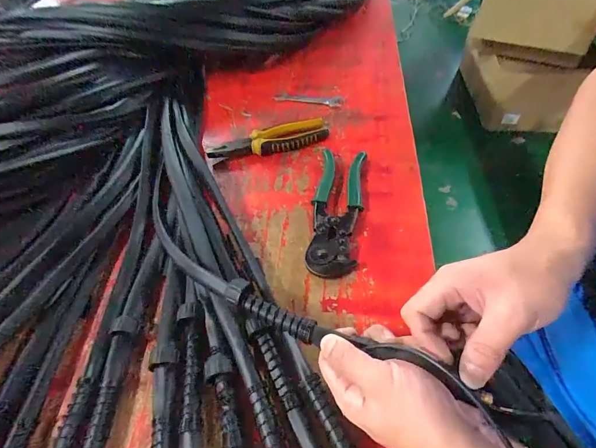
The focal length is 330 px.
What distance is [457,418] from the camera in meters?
0.229

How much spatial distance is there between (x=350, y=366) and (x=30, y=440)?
30.6cm

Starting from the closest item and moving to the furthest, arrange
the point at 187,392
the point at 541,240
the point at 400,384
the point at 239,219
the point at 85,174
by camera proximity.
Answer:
the point at 400,384, the point at 541,240, the point at 187,392, the point at 239,219, the point at 85,174

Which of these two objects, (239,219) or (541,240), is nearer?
(541,240)

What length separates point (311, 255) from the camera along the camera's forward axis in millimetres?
399

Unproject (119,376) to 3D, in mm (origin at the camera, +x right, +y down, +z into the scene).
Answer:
(-179, 153, 338)

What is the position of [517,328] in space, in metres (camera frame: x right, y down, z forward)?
(0.158, 0.075, 0.240)

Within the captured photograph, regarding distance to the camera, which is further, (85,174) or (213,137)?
(213,137)

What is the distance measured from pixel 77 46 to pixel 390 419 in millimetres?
810

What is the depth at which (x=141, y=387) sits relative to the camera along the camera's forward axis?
33.9 cm

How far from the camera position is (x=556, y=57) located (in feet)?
4.910

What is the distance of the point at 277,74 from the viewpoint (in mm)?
700

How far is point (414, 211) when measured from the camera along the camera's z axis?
1.466 ft

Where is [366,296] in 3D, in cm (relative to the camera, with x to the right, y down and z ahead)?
(7.8, 8.2, 38.0)

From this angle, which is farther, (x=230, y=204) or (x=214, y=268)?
(x=230, y=204)

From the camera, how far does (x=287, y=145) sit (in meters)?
0.545

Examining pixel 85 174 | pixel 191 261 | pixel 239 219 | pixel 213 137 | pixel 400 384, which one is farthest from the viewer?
pixel 213 137

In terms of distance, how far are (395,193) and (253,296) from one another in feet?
0.839

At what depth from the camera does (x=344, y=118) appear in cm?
60.1

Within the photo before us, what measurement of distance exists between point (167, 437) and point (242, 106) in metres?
0.540

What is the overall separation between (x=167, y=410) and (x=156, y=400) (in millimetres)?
15

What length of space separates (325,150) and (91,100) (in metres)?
0.428

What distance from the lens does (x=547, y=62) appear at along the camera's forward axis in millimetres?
1519
